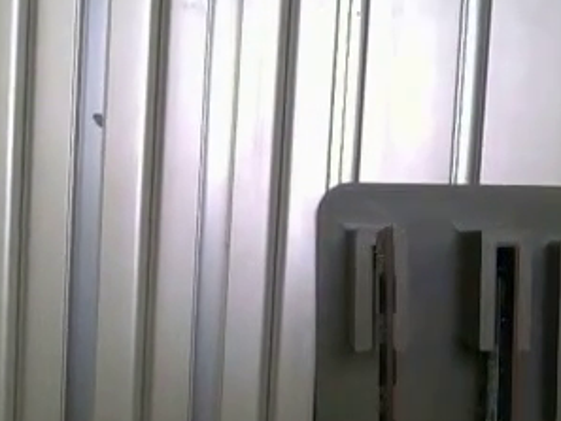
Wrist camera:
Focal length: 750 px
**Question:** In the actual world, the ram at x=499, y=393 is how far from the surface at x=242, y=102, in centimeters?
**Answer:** 11.9 cm

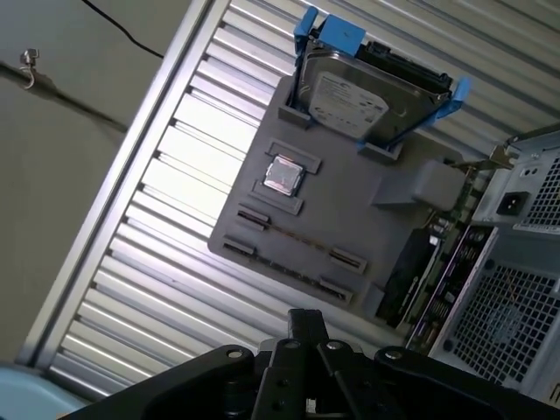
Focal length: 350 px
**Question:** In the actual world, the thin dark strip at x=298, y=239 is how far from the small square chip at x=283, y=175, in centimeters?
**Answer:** 6.9 cm

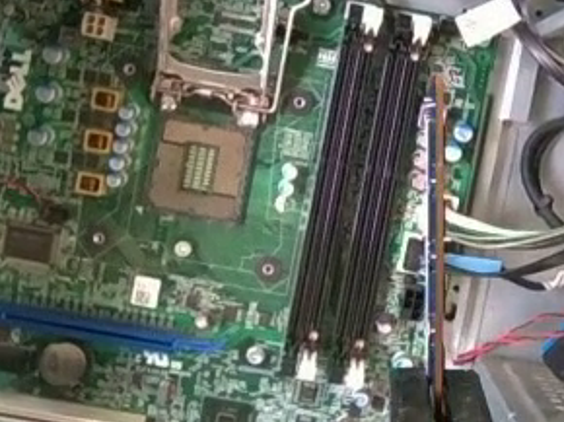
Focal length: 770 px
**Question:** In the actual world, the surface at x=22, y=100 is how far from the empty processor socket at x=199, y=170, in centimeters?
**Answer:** 8.2 cm

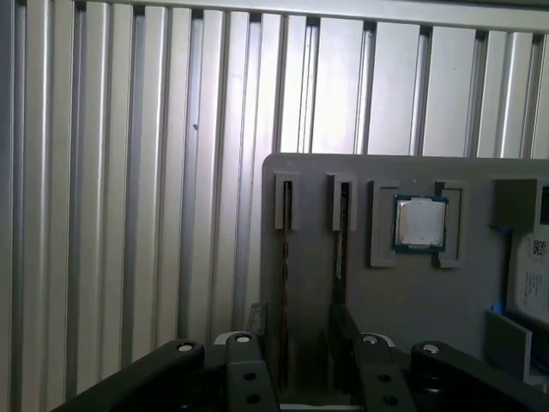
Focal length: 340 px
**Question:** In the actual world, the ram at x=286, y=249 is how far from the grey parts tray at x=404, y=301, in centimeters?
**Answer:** 9.1 cm

